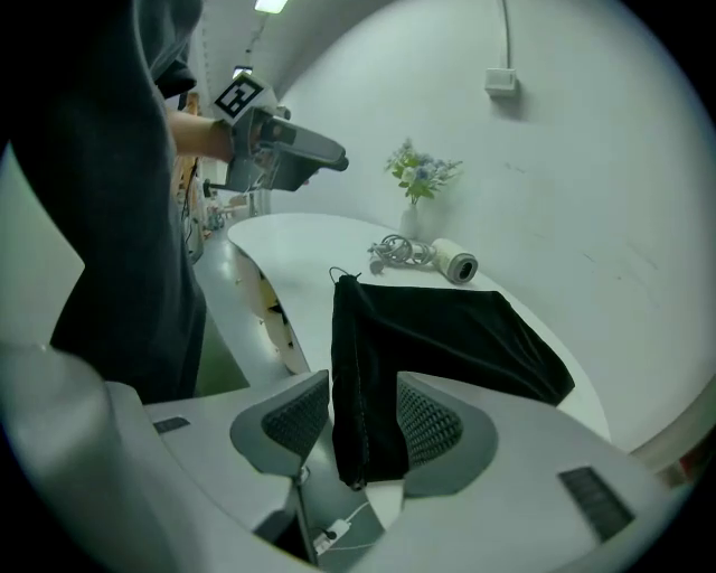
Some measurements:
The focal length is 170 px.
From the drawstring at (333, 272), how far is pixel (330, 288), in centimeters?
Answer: 5.6 cm
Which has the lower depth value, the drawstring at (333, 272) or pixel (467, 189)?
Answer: the drawstring at (333, 272)
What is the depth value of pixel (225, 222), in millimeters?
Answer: 3314 mm
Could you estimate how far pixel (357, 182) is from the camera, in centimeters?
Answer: 82.0 cm
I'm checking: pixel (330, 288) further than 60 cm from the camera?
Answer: no
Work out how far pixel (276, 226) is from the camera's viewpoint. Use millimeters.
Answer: 600 mm
